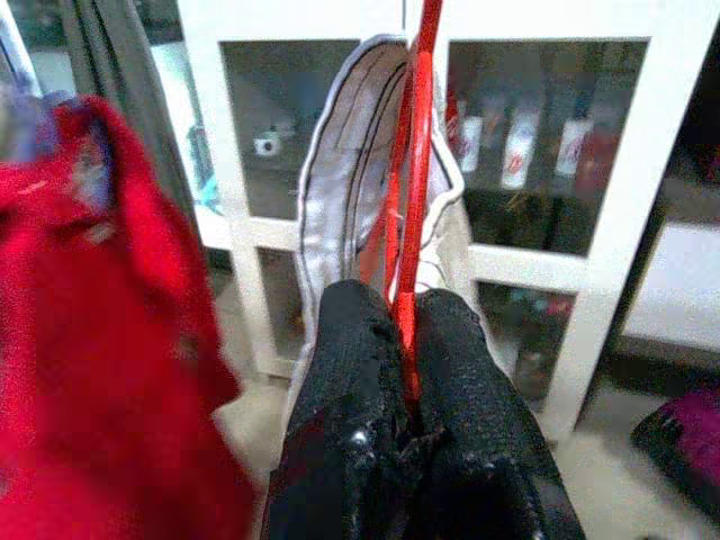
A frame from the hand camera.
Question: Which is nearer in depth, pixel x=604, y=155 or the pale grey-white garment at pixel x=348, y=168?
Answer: The pale grey-white garment at pixel x=348, y=168.

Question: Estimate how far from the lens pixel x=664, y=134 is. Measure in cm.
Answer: 62.7cm.

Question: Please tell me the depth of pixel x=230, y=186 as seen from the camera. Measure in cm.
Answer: 87.2cm.

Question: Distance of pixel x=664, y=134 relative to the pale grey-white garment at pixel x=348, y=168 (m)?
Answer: 0.657m.

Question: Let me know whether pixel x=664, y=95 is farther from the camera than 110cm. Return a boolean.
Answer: False

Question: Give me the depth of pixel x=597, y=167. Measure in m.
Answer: 0.693m.

